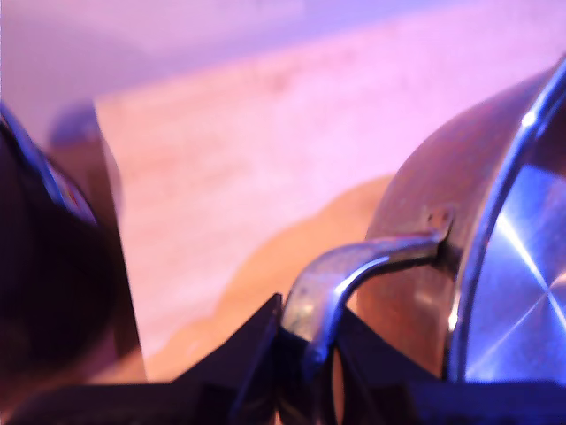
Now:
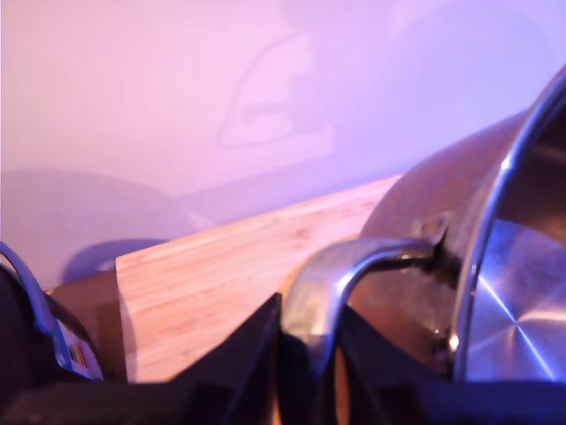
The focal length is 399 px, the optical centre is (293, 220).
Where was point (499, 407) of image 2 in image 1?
on the gripper
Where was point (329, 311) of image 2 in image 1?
moved
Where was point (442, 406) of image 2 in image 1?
on the gripper
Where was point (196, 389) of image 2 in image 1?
on the gripper
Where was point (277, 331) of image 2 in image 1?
on the gripper
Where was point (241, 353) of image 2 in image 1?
on the gripper
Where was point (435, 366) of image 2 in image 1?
on the gripper
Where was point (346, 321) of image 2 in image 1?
on the gripper
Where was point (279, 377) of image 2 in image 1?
on the gripper
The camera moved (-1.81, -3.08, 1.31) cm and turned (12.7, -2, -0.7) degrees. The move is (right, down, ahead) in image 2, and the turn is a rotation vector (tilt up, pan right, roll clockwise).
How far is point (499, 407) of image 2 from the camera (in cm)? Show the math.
Same point in image 1: it moves with the camera, so can't triangulate
Depth by eye ~ 5.3 cm
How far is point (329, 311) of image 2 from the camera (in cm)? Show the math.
Same point in image 1: it moved, so can't triangulate
Depth by eye ~ 9.7 cm
